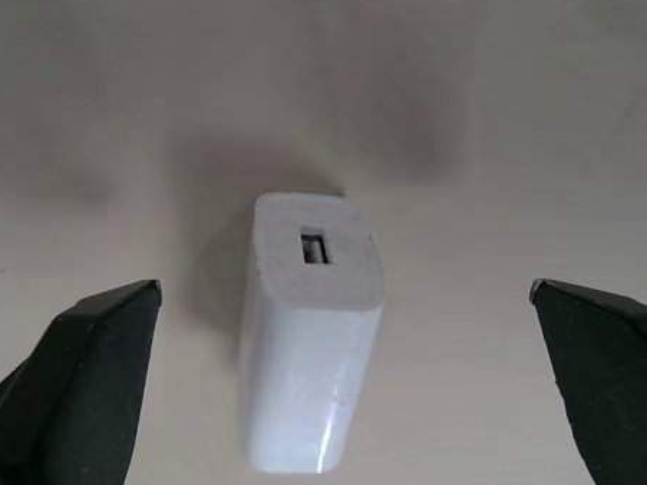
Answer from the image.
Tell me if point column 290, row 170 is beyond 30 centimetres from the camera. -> nope
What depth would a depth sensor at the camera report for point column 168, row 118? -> Point column 168, row 118 appears at a camera distance of 11.2 centimetres.
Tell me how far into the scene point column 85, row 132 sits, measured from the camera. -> The image puts point column 85, row 132 at a depth of 11.1 centimetres.
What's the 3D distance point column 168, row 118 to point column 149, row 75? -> Point column 168, row 118 and point column 149, row 75 are 0.9 centimetres apart.
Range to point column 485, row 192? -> The distance between the lens and point column 485, row 192 is 12.9 centimetres.
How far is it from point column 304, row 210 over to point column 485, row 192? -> distance from point column 304, row 210 to point column 485, row 192 is roughly 4.2 centimetres
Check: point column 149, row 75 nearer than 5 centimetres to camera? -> nope
